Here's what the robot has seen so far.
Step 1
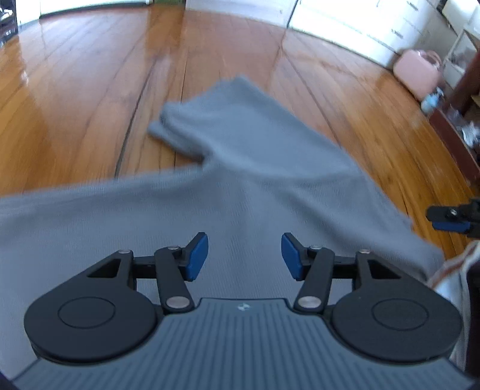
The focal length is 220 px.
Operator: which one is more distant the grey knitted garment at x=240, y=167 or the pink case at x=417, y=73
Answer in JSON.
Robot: {"estimate": "pink case"}
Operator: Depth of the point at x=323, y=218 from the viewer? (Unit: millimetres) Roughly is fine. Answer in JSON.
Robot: {"estimate_mm": 258}
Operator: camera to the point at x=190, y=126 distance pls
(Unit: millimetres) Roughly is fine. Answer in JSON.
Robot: {"estimate_mm": 285}
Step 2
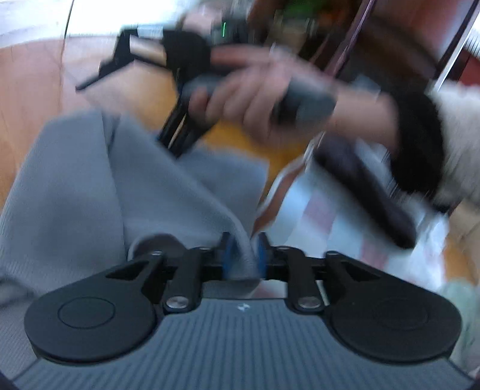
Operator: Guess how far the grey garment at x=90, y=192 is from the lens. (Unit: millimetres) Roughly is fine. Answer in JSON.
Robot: {"estimate_mm": 161}
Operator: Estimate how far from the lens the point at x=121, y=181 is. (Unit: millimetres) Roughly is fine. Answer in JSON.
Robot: {"estimate_mm": 181}
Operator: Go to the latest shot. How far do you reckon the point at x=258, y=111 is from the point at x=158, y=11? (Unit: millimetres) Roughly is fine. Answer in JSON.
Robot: {"estimate_mm": 1200}
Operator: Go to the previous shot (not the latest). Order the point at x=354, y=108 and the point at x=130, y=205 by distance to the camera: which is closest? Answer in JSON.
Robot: {"estimate": "point at x=130, y=205"}
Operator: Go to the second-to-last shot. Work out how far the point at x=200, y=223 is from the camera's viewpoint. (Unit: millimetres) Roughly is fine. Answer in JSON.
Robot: {"estimate_mm": 224}
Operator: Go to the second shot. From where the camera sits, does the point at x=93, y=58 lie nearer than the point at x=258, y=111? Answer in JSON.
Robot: {"estimate": false}
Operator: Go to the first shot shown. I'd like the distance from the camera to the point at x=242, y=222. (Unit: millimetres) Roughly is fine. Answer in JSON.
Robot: {"estimate_mm": 236}
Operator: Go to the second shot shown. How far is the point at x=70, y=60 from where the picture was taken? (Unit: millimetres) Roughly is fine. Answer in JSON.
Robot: {"estimate_mm": 420}
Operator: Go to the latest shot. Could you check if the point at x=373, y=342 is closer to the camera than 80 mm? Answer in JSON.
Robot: {"estimate": true}
